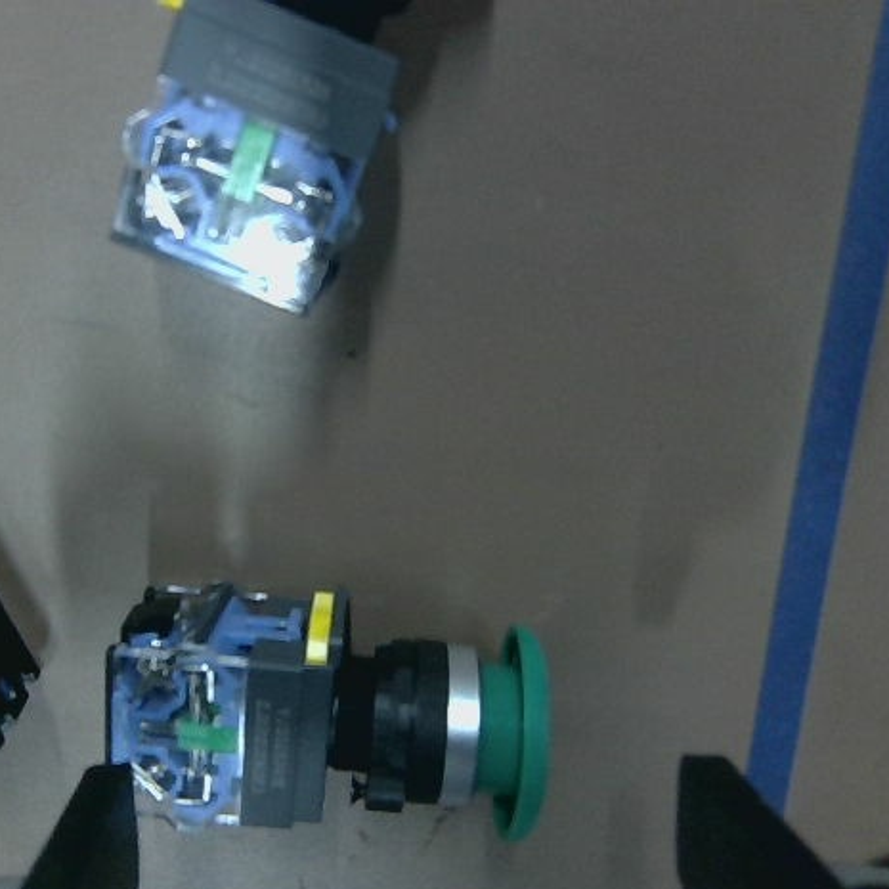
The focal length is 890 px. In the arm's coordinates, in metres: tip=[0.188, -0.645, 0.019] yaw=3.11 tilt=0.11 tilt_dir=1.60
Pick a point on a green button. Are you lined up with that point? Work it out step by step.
Green button: at (325, 717)
Where the gripper would land: (398, 780)
Gap right in the picture ≈ -0.013 m
Gap up in the picture ≈ 0.014 m
Picture right, in the arm's axes = (cos(yaw), sin(yaw)) = (cos(3.11), sin(3.11)) = (-1.000, 0.032)
Picture up, in the arm's axes = (-sin(yaw), cos(yaw)) = (-0.032, -1.000)
Move = gap right × picture right + gap up × picture up = -0.013 × (-1.000, 0.032) + 0.014 × (-0.032, -1.000) = (0.013, -0.014) m
Goal = tip + move = (0.188, -0.645) + (0.013, -0.014) = (0.201, -0.659) m
Length of the move = √(0.013² + (-0.014)²) = 0.019 m
Lined up (within 0.02 m)? 0.019 < 0.02, so yes
